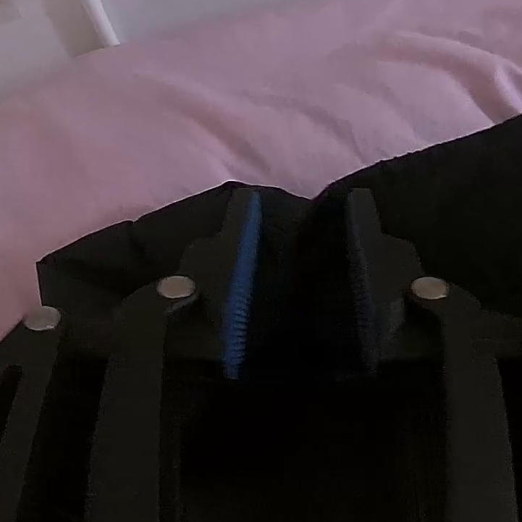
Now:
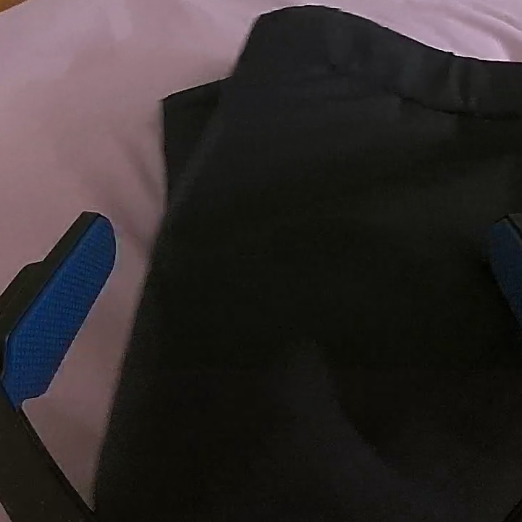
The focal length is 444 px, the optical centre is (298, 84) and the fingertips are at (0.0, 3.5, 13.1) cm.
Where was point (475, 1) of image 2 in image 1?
[419, 24]
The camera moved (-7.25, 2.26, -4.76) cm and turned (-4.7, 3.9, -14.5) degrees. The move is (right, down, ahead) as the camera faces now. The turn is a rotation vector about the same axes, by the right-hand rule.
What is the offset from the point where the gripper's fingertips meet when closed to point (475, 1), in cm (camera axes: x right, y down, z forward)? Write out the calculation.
In image 1: (419, 24)
Lens distortion: too large to triangulate
Depth by eye ≈ 32.4 cm
Right of the camera ≈ 13.8 cm
Down from the camera ≈ -6.5 cm
From the fingertips = (right, down, depth) - fingertips = (13.8, -6.5, 32.4) - (0.0, 3.5, 13.1) = (13.8, -10.0, 19.3) cm
Between the fingers? no
